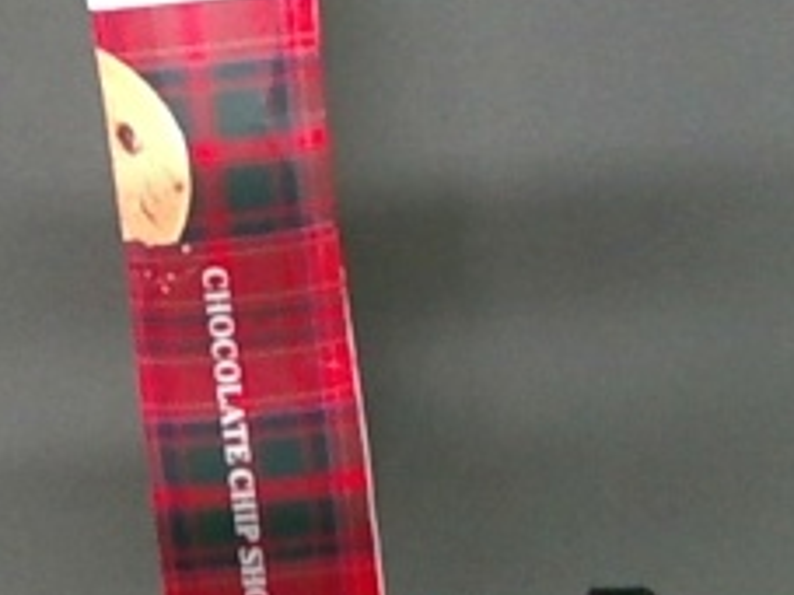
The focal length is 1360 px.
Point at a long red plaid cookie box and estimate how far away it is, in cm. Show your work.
Location: (194, 57)
Edges: (102, 92), (322, 69)
Size in pixels = √((322 - 102)² + (92 - 69)²) = 221 px
Actual size ≈ 3.5 cm
Distance from the camera = focal length × actual size / size in pixels = 1360 × 3.5 / 221 = 21.5 cm
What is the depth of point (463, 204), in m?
0.316
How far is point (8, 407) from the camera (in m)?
0.328
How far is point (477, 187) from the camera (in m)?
0.315
